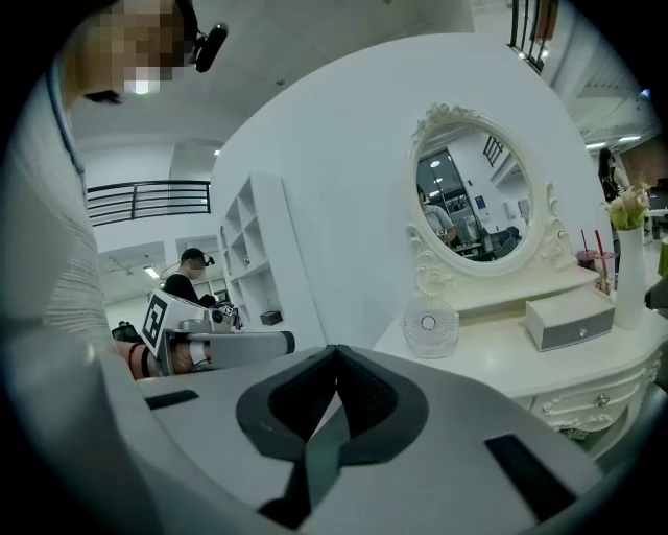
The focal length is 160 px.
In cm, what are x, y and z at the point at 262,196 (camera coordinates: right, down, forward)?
(-48.7, -48.0, 95.6)

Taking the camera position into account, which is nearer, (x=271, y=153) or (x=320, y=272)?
(x=320, y=272)

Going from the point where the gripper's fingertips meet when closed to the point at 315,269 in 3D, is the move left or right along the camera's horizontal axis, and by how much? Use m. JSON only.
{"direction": "left", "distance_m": 0.117}

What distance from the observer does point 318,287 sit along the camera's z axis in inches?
40.46

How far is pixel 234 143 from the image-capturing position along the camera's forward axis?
1.627m

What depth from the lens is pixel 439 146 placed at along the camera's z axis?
49.5 centimetres

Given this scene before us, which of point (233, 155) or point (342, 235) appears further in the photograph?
point (233, 155)

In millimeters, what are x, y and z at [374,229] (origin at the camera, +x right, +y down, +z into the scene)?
(194, -190, 748)

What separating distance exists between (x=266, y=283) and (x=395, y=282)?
47.48 inches

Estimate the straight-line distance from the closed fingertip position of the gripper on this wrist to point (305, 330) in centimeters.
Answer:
96.2

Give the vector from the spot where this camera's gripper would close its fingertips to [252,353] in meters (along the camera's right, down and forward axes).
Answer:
(-0.075, 0.032, 0.029)

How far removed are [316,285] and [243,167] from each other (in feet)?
5.296

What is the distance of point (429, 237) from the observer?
0.566 m

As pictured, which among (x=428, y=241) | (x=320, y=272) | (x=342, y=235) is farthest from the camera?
(x=320, y=272)

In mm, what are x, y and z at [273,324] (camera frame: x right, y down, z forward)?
(-547, 508, 1324)

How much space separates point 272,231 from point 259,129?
1.301 meters

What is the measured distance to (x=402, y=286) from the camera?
2.326 ft

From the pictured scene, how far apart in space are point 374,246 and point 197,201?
3631mm

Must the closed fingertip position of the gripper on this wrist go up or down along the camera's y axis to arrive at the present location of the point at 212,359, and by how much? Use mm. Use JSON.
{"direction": "down", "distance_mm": 40}

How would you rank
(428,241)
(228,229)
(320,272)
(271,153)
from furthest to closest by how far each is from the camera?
(228,229) → (271,153) → (320,272) → (428,241)

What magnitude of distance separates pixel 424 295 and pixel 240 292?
5.125 feet

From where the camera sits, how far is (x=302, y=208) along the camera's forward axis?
1011mm

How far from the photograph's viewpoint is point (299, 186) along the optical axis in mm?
1000

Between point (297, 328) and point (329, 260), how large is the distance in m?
0.473

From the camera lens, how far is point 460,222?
51.6 cm

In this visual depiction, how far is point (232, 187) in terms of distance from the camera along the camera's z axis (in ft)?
5.605
